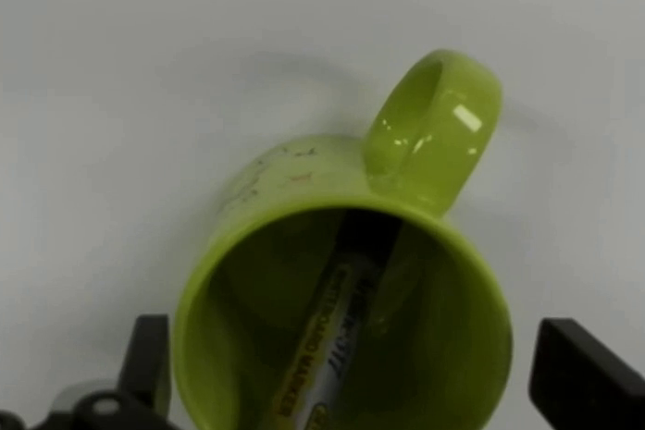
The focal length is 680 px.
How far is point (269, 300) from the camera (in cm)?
26.4
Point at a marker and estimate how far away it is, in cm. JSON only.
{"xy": [329, 342], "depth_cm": 20.0}
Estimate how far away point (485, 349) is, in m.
0.18
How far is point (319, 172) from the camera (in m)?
0.19
